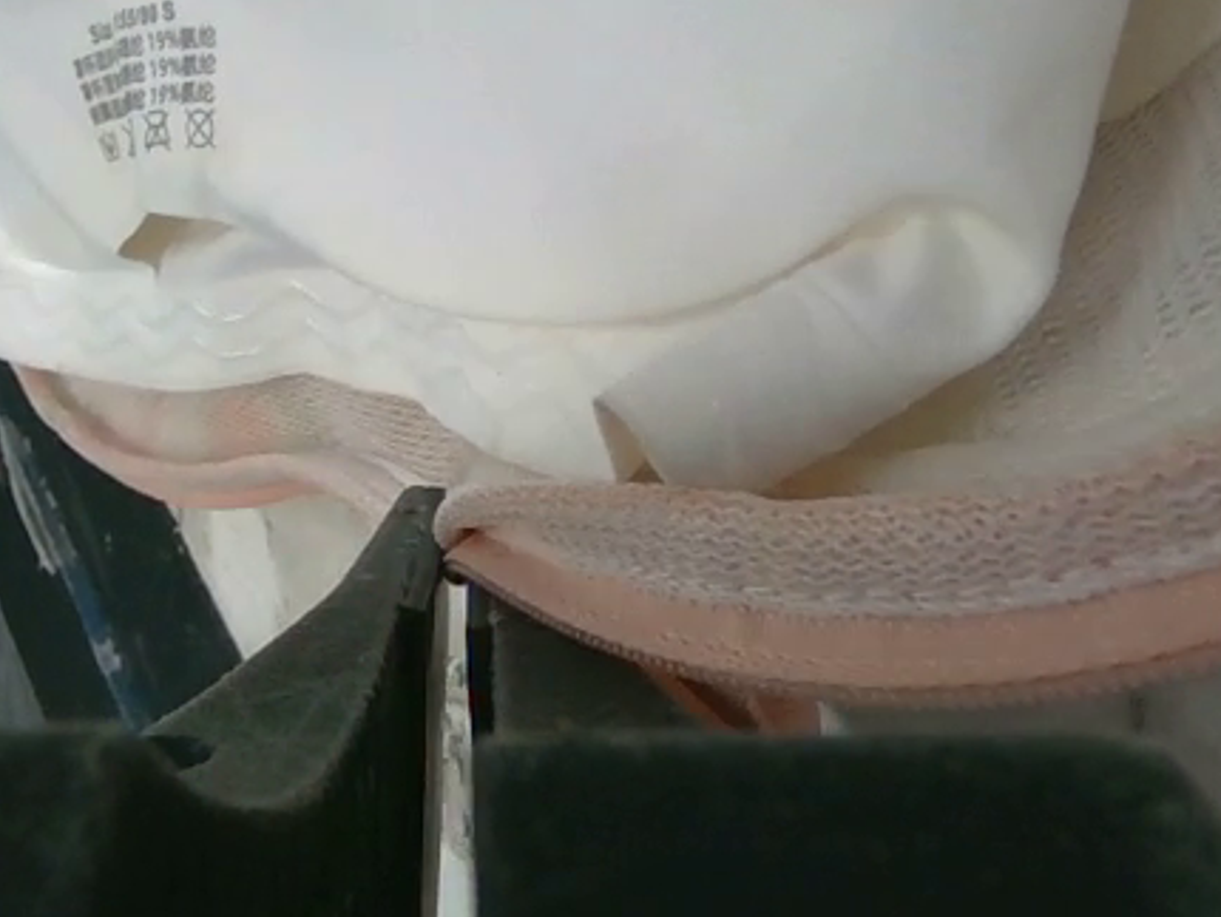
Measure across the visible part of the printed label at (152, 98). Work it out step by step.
Real span ≈ 1.9 cm
Opposite edges: (138, 6), (160, 152)
Apparent span = √((160 - 138)² + (152 - 6)²) = 148 px
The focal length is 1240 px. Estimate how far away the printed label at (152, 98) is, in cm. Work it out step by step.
Depth = focal length × real span / apparent span = 1240 × 1.9 / 148 = 15.9 cm
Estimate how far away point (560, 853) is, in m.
0.032
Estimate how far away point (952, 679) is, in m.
0.094
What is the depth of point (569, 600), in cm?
10.6
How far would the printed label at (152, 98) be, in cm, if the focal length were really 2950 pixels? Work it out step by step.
Depth = focal length × real span / apparent span = 2950 × 1.9 / 148 = 37.9 cm
